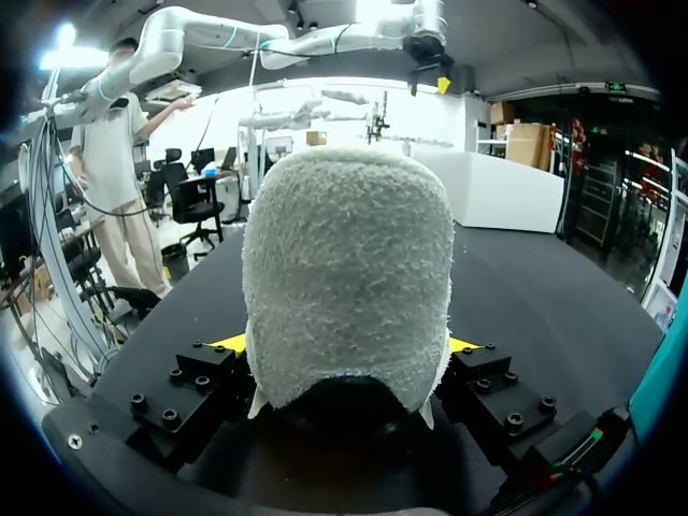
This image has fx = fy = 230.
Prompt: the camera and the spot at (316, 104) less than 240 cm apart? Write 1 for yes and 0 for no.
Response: 1

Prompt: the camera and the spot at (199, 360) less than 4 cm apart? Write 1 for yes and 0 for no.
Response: 0

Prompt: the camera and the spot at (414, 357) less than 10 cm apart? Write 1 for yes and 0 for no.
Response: 1

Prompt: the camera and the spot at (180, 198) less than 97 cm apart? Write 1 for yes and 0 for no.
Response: 0

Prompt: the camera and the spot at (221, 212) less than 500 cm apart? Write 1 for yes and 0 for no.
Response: 1

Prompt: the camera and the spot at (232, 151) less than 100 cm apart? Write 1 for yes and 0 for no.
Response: 0

